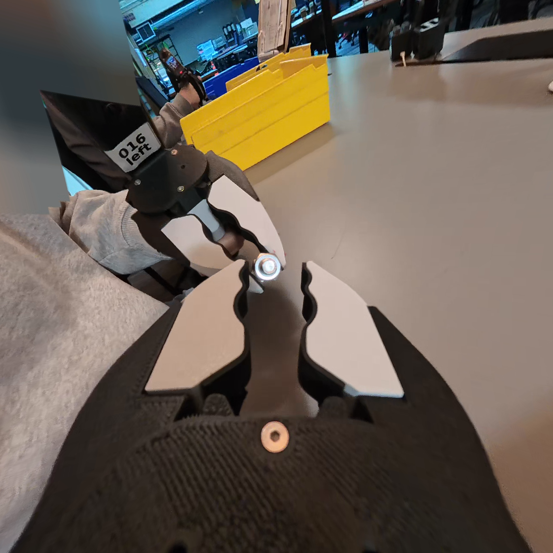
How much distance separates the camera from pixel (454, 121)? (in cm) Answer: 32.5 centimeters
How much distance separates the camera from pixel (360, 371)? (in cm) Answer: 6.9 centimeters
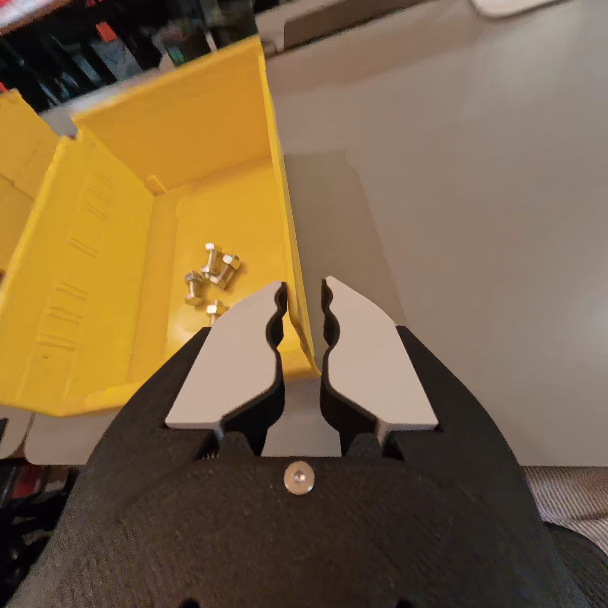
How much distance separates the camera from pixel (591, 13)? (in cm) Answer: 28.5 centimeters
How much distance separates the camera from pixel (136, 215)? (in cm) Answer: 31.0 centimeters
